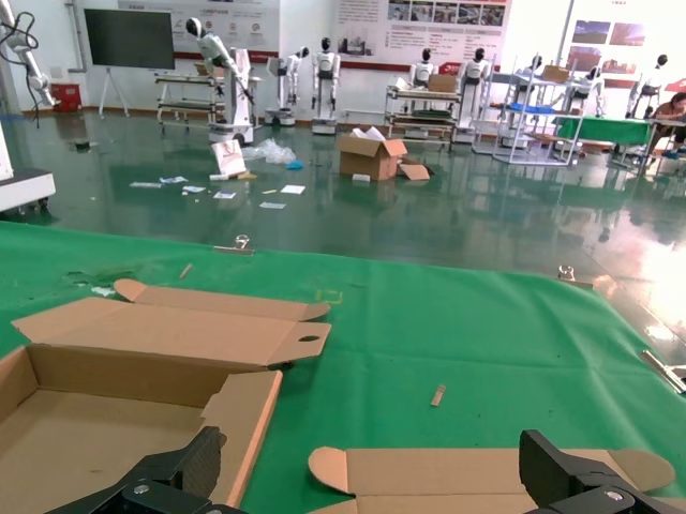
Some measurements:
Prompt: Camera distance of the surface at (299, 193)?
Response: Maybe 148.2in.

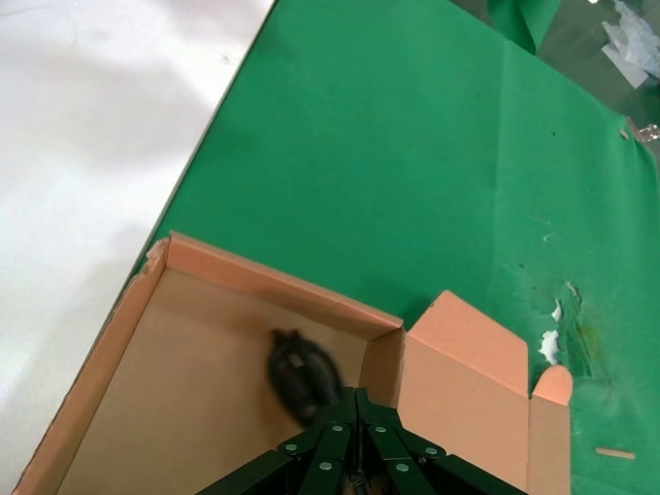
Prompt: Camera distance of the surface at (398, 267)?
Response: Maybe 14.8in.

